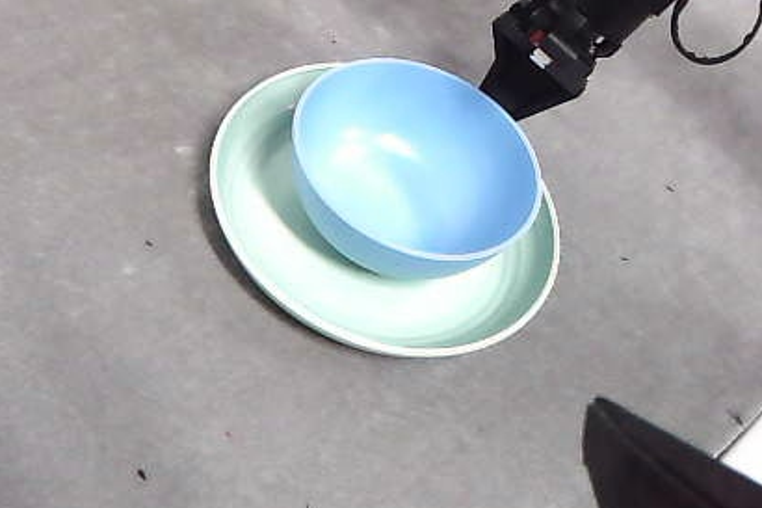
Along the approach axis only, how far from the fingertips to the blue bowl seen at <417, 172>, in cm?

The forward distance from the fingertips along the gripper's axis to the blue bowl seen at <417, 172> is 37.4 centimetres.

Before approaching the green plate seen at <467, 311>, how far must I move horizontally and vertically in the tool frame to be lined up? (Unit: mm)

The in-plane displacement from the gripper axis to the green plate seen at <467, 311> amounts to 103 millimetres to the right and 135 millimetres down.

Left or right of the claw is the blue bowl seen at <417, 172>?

In the photo, the blue bowl seen at <417, 172> is found to the right of the gripper.

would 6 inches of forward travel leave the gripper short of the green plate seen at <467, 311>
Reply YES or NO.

YES

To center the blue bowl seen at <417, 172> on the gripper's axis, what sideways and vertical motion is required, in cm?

Aligning the claw with the blue bowl seen at <417, 172> in the tool frame takes 8.2 centimetres to the right and 7.5 centimetres down.

